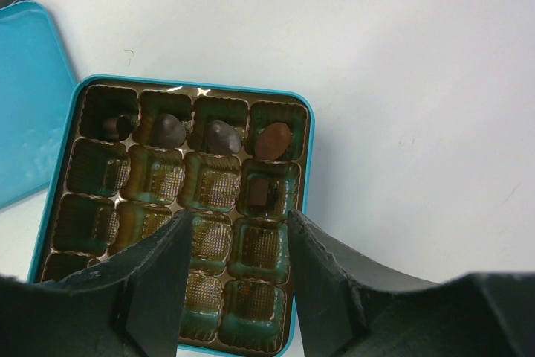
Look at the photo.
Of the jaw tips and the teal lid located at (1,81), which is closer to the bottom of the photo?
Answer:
the jaw tips
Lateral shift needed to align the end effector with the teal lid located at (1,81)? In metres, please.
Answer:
0.23 metres left
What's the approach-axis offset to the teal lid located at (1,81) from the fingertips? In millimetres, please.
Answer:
189 millimetres
